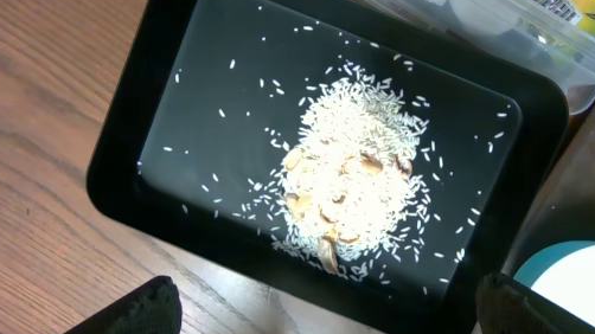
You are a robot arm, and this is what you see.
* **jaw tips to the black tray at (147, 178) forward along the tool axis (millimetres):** 182
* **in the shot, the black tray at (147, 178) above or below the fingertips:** above
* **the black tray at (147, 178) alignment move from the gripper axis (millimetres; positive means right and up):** [-133, -67]
